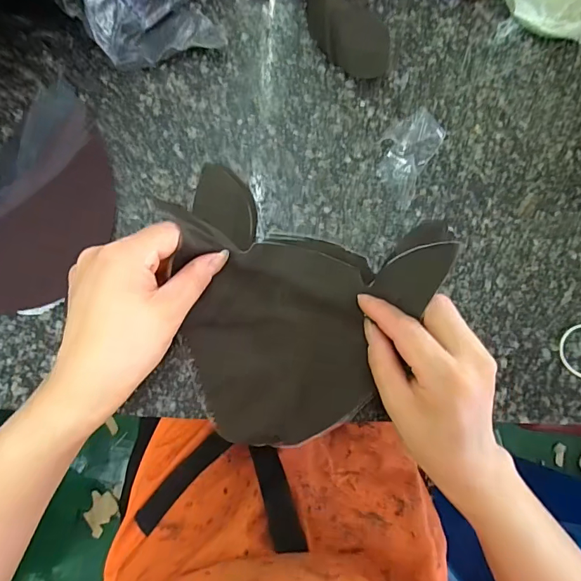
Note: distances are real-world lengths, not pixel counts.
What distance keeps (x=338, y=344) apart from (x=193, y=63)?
0.805 ft

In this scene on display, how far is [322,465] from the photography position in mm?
395

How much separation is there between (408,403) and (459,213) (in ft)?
0.524

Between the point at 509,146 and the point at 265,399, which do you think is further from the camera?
the point at 509,146

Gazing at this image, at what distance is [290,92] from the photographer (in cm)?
33.6

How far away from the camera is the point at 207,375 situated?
11.95 inches

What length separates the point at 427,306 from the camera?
272 mm

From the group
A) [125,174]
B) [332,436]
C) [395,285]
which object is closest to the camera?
[395,285]

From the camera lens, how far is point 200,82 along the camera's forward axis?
33.2 cm

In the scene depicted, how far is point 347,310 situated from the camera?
0.301 m

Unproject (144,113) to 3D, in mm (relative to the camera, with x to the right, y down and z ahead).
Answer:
(-112, -137, 328)

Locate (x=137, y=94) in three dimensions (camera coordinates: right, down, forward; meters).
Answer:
(-0.118, -0.152, 0.328)

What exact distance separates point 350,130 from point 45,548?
1.129m

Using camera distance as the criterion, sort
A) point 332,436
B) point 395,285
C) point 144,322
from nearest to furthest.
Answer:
1. point 144,322
2. point 395,285
3. point 332,436

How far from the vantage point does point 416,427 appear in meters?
0.265

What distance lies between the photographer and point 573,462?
1.047 meters

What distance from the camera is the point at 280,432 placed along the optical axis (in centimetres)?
29.8

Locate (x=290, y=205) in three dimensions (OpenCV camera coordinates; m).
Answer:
(0.000, -0.066, 0.328)

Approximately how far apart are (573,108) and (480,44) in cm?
9.3

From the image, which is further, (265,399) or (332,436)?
(332,436)

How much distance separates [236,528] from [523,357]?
26.2cm

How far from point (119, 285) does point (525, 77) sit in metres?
0.354
